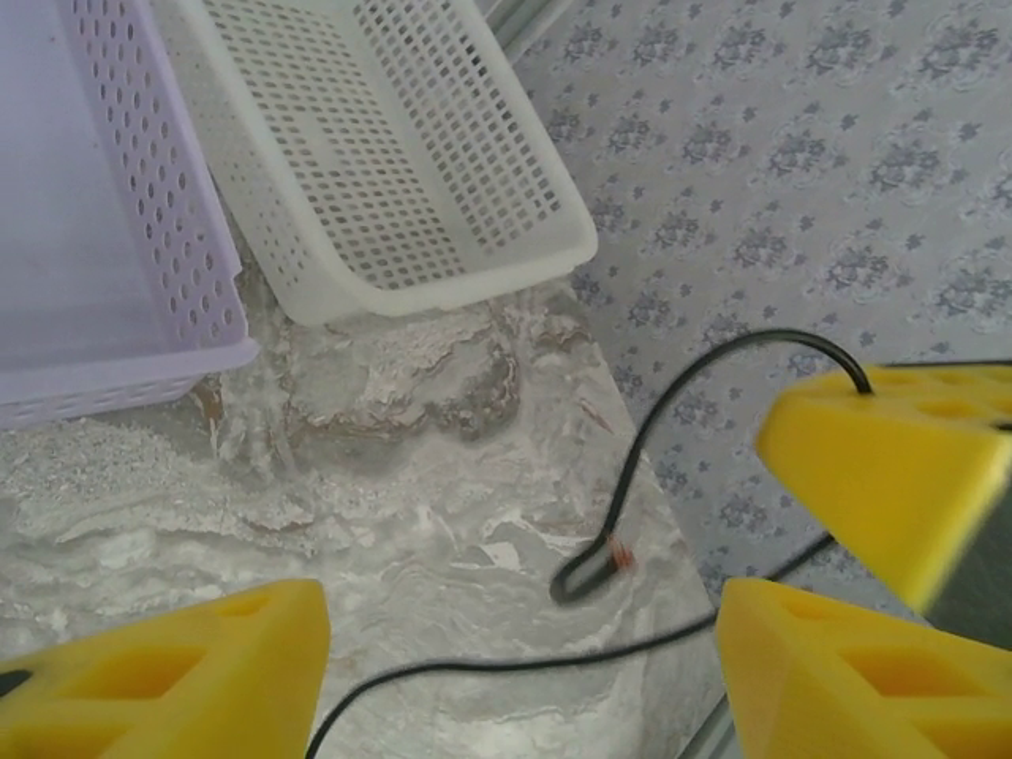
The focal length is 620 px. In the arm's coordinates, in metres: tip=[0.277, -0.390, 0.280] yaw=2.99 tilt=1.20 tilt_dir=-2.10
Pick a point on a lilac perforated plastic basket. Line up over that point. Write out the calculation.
Lilac perforated plastic basket: at (120, 309)
Spot straight below the gripper: (88, 730)
Gap right in the picture ≈ -0.053 m (measured in the arm's xy plane; from this camera angle, the point appears right of the landing spot)
Gap up in the picture ≈ 0.188 m
Picture right, in the arm's axes = (cos(yaw), sin(yaw)) = (cos(2.99), sin(2.99)) = (-0.989, 0.151)
Picture up, in the arm's axes = (-sin(yaw), cos(yaw)) = (-0.151, -0.989)
Move = gap right * picture right + gap up * picture up = -0.053 * (-0.989, 0.151) + 0.188 * (-0.151, -0.989) = (0.024, -0.194) m
Goal = tip + move = (0.277, -0.390) + (0.024, -0.194) = (0.301, -0.584) m
Distance to move = sqrt(0.024^2 + (-0.194)^2) = 0.195 m
Lined up to begin with (within 0.02 m)? 0.195 >= 0.02, so no
